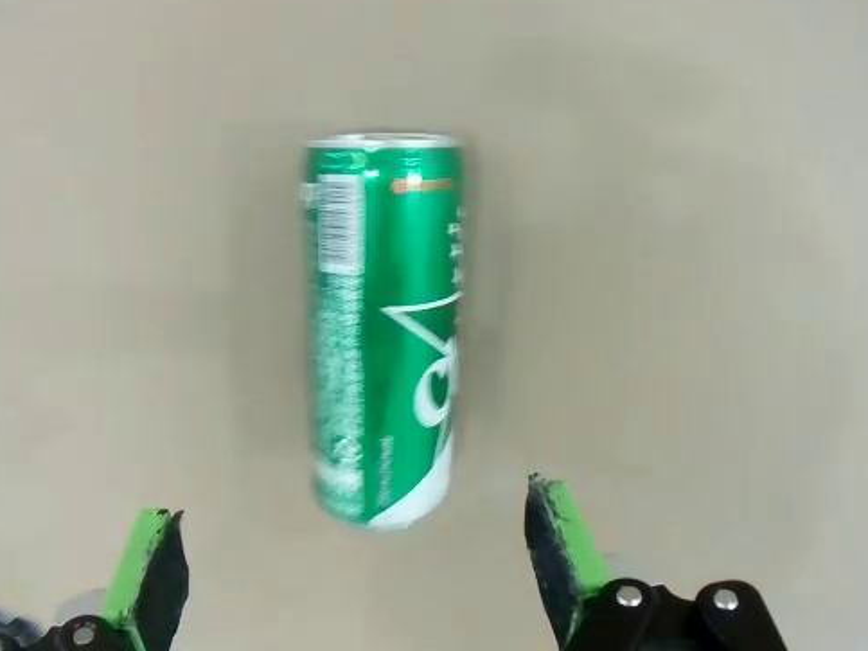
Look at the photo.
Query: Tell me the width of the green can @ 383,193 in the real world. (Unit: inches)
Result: 1.9 inches
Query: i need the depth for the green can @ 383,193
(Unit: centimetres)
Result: 18.9 centimetres
